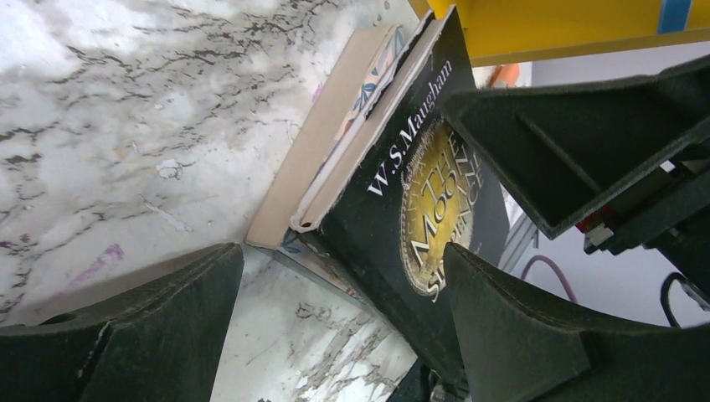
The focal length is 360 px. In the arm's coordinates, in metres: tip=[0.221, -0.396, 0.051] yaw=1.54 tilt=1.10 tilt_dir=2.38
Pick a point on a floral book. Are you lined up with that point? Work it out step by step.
Floral book: at (373, 75)
Where the gripper would land if lowered vertically: (341, 251)
Gap right in the picture ≈ 0.037 m
Gap up in the picture ≈ 0.077 m
Picture right, in the arm's axes = (cos(yaw), sin(yaw)) = (cos(1.54), sin(1.54)) = (0.031, 1.000)
Picture up, in the arm's axes = (-sin(yaw), cos(yaw)) = (-1.000, 0.031)
Move = gap right · picture right + gap up · picture up = 0.037 · (0.031, 1.000) + 0.077 · (-1.000, 0.031) = (-0.076, 0.039) m
Target = tip + move = (0.221, -0.396) + (-0.076, 0.039) = (0.145, -0.357) m
Distance to move = √((-0.076)² + 0.039²) = 0.085 m
Lined up (within 0.02 m)? 0.085 ≥ 0.02, so no
